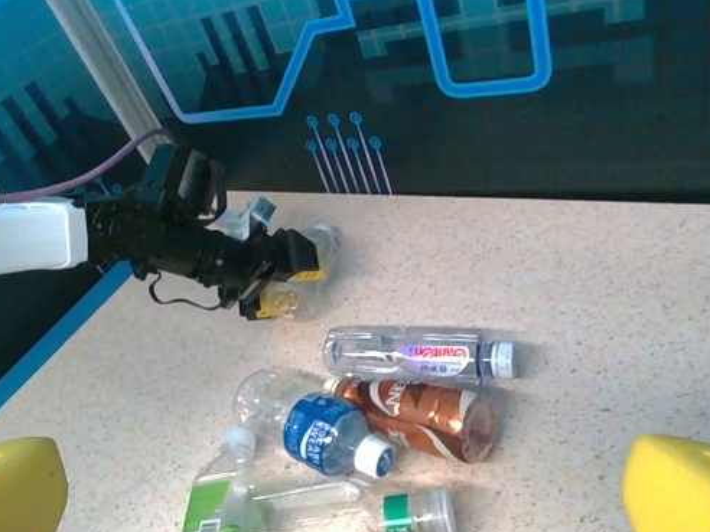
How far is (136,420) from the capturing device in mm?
637

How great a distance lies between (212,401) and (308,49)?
45.3 cm

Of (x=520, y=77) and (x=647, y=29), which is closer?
(x=647, y=29)

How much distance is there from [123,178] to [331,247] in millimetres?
431

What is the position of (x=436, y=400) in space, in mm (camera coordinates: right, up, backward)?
(65, -107, -457)

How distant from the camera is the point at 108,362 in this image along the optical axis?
735 mm

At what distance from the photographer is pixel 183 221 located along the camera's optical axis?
1.816ft

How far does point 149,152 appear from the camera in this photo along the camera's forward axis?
0.972 m

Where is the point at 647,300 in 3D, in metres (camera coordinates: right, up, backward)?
(0.277, -0.033, -0.545)

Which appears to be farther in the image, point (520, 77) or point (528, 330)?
point (520, 77)

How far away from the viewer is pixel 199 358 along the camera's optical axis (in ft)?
2.247

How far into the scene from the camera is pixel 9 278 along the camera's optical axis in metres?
0.803

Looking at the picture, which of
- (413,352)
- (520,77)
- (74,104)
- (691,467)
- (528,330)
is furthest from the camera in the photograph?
(74,104)

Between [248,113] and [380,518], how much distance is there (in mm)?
626

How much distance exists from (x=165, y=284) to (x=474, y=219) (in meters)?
0.457

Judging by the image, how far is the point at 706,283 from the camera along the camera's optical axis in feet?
1.772

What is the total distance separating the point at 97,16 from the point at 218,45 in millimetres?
229

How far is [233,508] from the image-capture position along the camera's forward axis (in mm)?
448

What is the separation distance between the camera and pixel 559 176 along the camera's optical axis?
26.93 inches

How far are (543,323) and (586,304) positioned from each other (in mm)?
47

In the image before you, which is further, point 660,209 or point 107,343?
point 107,343

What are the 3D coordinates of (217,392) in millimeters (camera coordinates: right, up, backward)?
(-155, -142, -631)

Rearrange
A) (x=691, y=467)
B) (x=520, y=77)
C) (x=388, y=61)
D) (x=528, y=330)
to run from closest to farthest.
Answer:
(x=691, y=467)
(x=528, y=330)
(x=520, y=77)
(x=388, y=61)
